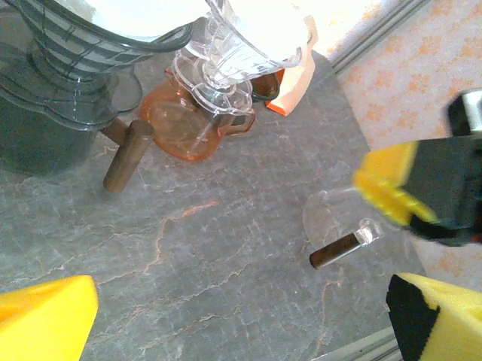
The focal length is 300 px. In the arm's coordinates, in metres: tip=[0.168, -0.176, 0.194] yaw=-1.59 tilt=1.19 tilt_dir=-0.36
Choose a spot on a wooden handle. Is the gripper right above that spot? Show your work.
Wooden handle: at (138, 135)
Going straight down, the gripper lands at: (82, 344)
Error right in the picture ≈ -0.020 m (as if seen from straight overhead; perspective puts the point's pixel right of the landing spot)
Error up in the picture ≈ 0.128 m
Picture right, in the arm's axes = (cos(yaw), sin(yaw)) = (cos(-1.59), sin(-1.59)) = (-0.019, -1.000)
Picture up, in the arm's axes = (-sin(yaw), cos(yaw)) = (1.000, -0.019)
Move = error right × picture right + error up × picture up = -0.020 × (-0.019, -1.000) + 0.128 × (1.000, -0.019) = (0.128, 0.018) m
Goal = tip + move = (0.168, -0.176) + (0.128, 0.018) = (0.296, -0.158) m
Length of the move = √(0.128² + 0.018²) = 0.129 m
Lined up (within 0.02 m)? 0.129 ≥ 0.02, so no
